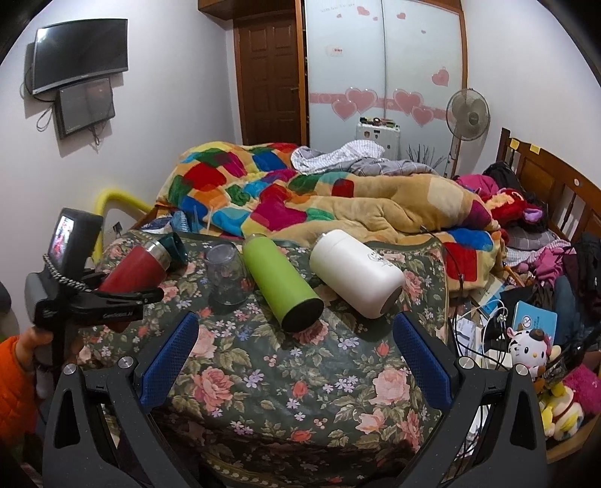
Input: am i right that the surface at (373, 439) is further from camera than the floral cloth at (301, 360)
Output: nope
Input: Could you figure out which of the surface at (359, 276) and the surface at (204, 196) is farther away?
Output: surface at (204, 196)
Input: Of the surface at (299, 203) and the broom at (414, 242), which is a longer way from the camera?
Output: not visible
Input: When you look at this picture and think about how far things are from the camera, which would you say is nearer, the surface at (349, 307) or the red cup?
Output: red cup
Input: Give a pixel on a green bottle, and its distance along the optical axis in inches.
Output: (282, 285), 12.2 inches
